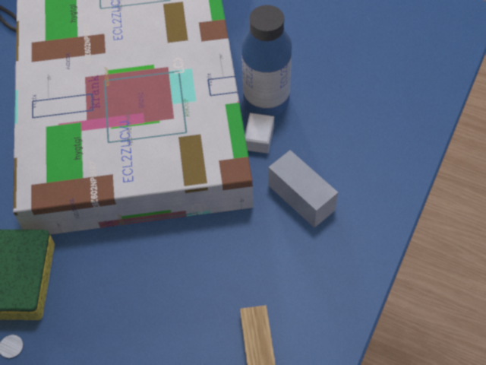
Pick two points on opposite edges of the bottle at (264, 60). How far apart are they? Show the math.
True size ≈ 4.4 cm
Endpoints: (242, 60), (291, 60)
Size in the image = 291 - 242 = 49 px
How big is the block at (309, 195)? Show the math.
True size ≈ 6.7 cm
Endpoints: (274, 162), (330, 214)
Size in the image = √((330 - 274)² + (214 - 162)²) = 76 px
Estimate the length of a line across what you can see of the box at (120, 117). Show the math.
True size ≈ 20.4 cm
Endpoints: (14, 117), (241, 117)
Size in the image = 241 - 14 = 227 px
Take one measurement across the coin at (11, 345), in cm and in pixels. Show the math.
True size ≈ 1.9 cm
Endpoints: (11, 334), (11, 357)
Size in the image = 357 - 334 = 23 px
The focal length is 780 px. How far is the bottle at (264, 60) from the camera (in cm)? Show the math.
Distance from the camera = focal length · true size / size in the image = 780 · 4.4 / 49 = 70.0 cm
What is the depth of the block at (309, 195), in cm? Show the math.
Distance from the camera = focal length · true size / size in the image = 780 · 6.7 / 76 = 68.8 cm
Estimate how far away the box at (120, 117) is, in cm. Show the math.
Distance from the camera = focal length · true size / size in the image = 780 · 20.4 / 227 = 70.1 cm
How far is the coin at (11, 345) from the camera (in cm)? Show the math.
Distance from the camera = focal length · true size / size in the image = 780 · 1.9 / 23 = 64.4 cm
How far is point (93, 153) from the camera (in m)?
0.680
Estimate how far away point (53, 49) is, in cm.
74.3
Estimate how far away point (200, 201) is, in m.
0.680
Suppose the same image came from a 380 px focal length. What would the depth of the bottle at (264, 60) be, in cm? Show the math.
Distance from the camera = focal length · true size / size in the image = 380 · 4.4 / 49 = 34.1 cm
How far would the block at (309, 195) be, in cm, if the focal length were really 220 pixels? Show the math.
Distance from the camera = focal length · true size / size in the image = 220 · 6.7 / 76 = 19.4 cm
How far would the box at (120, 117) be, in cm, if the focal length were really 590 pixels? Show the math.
Distance from the camera = focal length · true size / size in the image = 590 · 20.4 / 227 = 53.0 cm
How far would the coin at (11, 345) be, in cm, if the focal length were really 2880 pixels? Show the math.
Distance from the camera = focal length · true size / size in the image = 2880 · 1.9 / 23 = 237.9 cm
